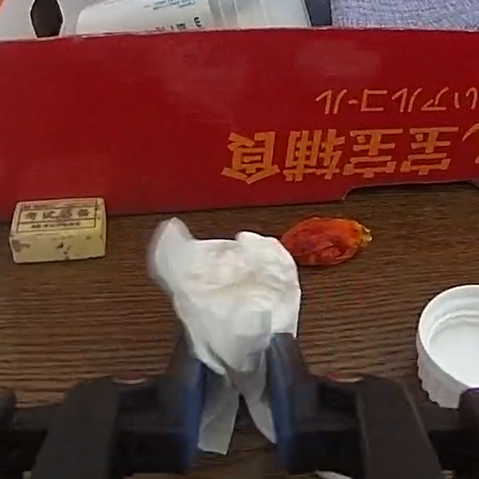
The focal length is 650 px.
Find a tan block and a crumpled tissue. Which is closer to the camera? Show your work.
Tan block: at (60, 230), depth ~ 20.7 cm
Crumpled tissue: at (236, 295), depth ~ 14.0 cm
Comparison: 14.0 < 20.7
Closer: crumpled tissue
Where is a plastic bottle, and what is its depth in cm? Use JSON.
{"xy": [193, 4], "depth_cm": 21.1}
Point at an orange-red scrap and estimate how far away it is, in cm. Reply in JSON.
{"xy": [324, 240], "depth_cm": 20.8}
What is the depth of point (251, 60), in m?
0.200
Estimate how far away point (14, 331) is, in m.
0.184
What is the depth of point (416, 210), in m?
0.240
